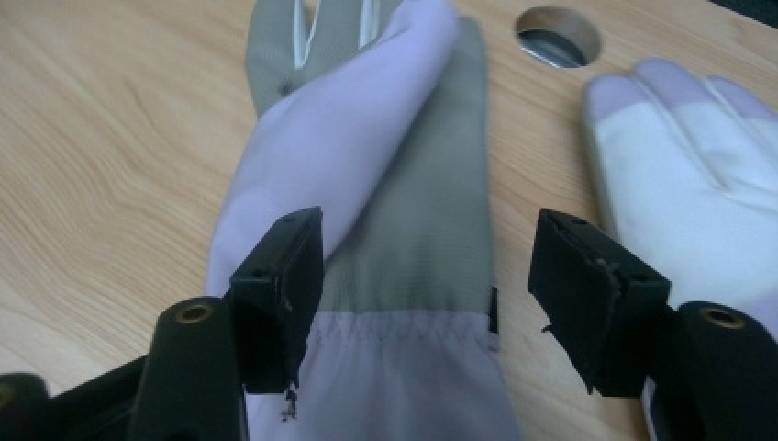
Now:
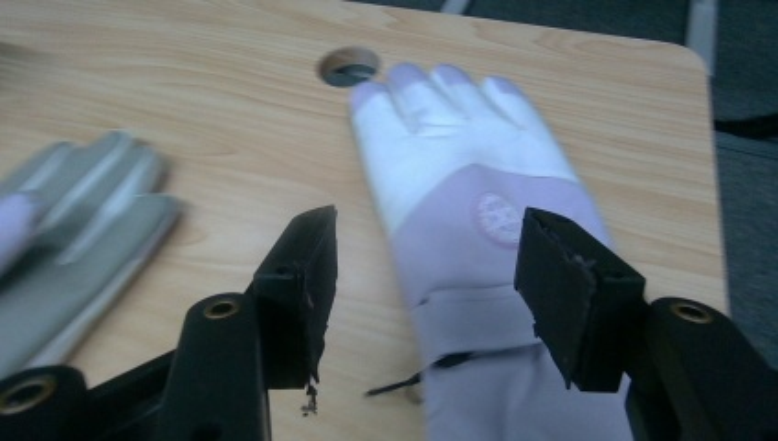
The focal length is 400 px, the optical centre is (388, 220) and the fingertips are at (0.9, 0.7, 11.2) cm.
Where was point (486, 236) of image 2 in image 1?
out of view
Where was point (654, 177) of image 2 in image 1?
out of view
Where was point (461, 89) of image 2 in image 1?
[770, 130]
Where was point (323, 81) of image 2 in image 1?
[522, 49]
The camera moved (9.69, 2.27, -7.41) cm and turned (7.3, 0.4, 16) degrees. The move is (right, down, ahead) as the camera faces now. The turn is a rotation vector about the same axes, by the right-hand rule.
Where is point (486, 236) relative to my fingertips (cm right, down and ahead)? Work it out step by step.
In image 1: out of view, so can't triangulate
Estimated depth ≈ 18.2 cm
Right of the camera = (x - centre x) · depth / focal length = (486 - 388) · 18.2 / 400 = 4.5 cm
Down from the camera = (y - centre y) · depth / focal length = (236 - 220) · 18.2 / 400 = 0.7 cm
From the fingertips = (right, down, depth) - fingertips = (4.5, 0.7, 18.2) - (0.9, 0.7, 11.2) = (3.6, 0.0, 7.0) cm
If I closed now, would that point be between the fingertips? no
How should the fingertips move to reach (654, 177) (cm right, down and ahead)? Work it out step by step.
In image 1: out of view, so can't triangulate
Estimated depth ≈ 23.6 cm
Right of the camera = (x - centre x) · depth / focal length = (654 - 388) · 23.6 / 400 = 15.7 cm
Down from the camera = (y - centre y) · depth / focal length = (177 - 220) · 23.6 / 400 = -2.5 cm
From the fingertips = (right, down, depth) - fingertips = (15.7, -2.5, 23.6) - (0.9, 0.7, 11.2) = (14.8, -3.2, 12.4) cm
If I closed now, would that point be between the fingertips? no
